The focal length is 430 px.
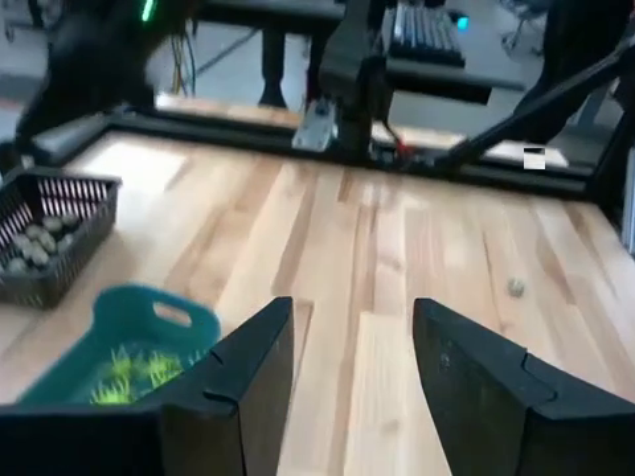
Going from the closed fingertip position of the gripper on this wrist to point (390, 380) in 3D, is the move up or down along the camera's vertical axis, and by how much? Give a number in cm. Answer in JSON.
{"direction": "down", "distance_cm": 9.4}

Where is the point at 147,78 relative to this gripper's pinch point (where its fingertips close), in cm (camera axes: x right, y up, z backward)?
(-13.2, 13.4, -19.7)

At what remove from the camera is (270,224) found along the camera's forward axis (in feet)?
1.632

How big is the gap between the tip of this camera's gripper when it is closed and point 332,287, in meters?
0.315

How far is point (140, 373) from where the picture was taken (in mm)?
317

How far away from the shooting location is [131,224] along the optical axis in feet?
1.555

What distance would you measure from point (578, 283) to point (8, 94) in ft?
11.029

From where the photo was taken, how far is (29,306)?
1.200 feet

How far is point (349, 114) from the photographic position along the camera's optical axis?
595 mm

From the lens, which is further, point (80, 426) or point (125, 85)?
point (125, 85)

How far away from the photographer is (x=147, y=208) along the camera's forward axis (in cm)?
50.0

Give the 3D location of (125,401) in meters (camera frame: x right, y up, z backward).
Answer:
(-0.134, -0.114, -0.296)

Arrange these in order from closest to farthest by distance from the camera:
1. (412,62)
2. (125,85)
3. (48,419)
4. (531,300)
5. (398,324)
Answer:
(48,419) < (125,85) < (398,324) < (531,300) < (412,62)

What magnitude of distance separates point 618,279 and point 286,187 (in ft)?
1.324

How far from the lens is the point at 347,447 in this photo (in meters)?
0.297

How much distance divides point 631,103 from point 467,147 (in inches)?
7.67

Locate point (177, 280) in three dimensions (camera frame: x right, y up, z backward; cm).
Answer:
(-13.4, -4.1, -41.1)

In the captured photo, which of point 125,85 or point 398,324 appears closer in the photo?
point 125,85

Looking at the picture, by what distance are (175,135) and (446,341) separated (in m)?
0.628

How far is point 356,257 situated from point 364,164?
0.204m

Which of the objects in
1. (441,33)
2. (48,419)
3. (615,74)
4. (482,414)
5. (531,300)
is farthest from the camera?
(441,33)

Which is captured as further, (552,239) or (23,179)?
(552,239)

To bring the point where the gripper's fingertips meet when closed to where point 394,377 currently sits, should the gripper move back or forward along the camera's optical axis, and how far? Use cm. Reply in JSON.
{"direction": "forward", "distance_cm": 23.7}

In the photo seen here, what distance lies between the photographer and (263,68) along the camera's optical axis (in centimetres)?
271.8

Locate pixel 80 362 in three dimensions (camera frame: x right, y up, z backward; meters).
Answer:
(-0.170, -0.089, -0.303)

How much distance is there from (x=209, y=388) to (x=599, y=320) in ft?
1.534

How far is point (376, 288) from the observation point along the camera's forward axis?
42.7cm
